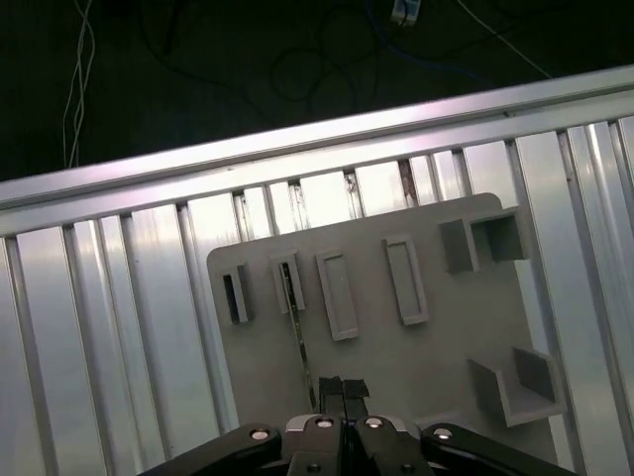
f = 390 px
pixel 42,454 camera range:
26 cm.
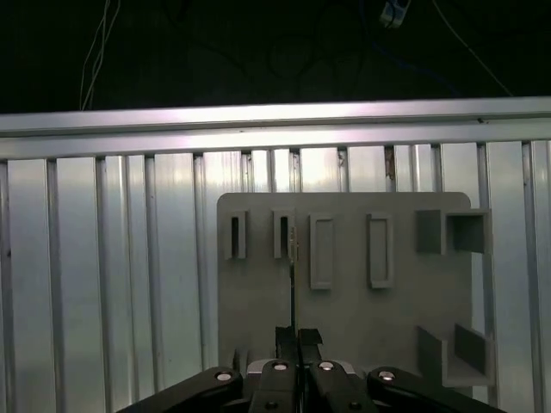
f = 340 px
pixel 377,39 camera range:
112 cm.
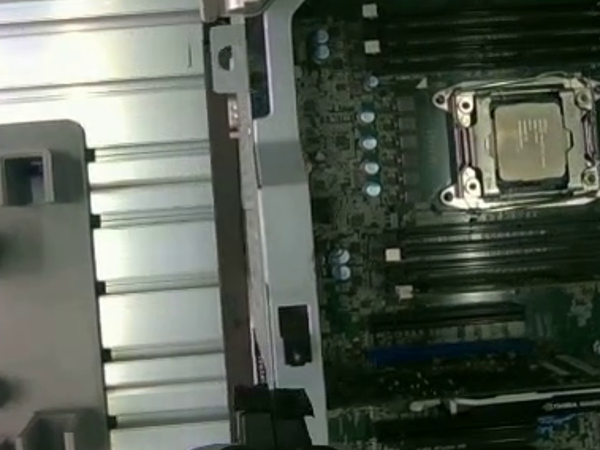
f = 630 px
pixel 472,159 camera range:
37 cm.
